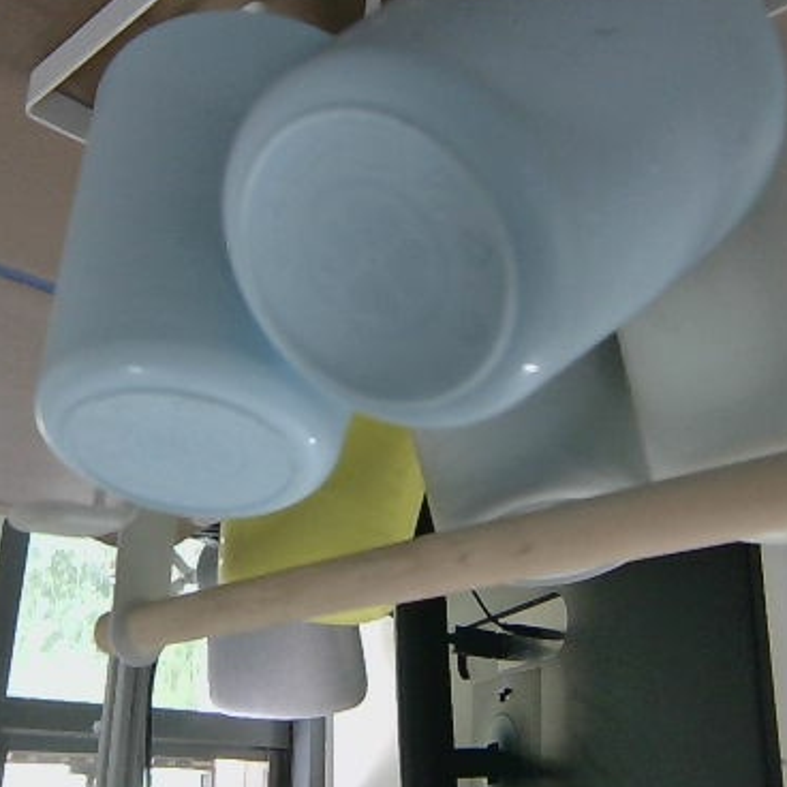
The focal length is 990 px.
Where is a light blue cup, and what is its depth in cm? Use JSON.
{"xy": [167, 400], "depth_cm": 16.9}
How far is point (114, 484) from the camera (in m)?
0.194
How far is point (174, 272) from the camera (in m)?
0.168
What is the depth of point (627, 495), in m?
0.186
